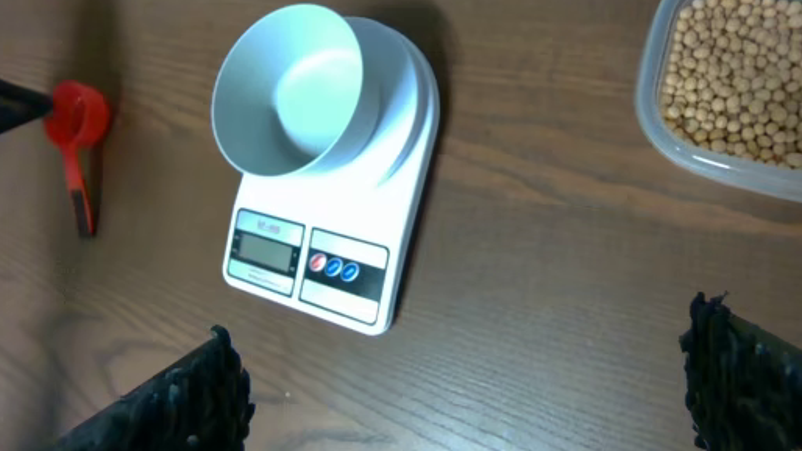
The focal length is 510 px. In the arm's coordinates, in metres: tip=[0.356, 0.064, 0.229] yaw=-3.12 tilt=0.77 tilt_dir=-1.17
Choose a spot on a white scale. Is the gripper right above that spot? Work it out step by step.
White scale: at (322, 223)
Spot straight below the gripper: (580, 340)
Offset right in the image ~ -0.177 m
Offset up in the image ~ 0.079 m
Image right, in the arm's axes = (cos(yaw), sin(yaw)) = (cos(-3.12), sin(-3.12)) = (-1.000, -0.022)
Image up, in the arm's axes = (-sin(yaw), cos(yaw)) = (0.022, -1.000)
Move = offset right * image right + offset up * image up = -0.177 * (-1.000, -0.022) + 0.079 * (0.022, -1.000) = (0.179, -0.075) m
Goal = tip + move = (0.356, 0.064) + (0.179, -0.075) = (0.535, -0.011) m
Length of the move = sqrt(0.179**2 + (-0.075)**2) = 0.194 m
Lined up (within 0.02 m)? 0.194 >= 0.02, so no
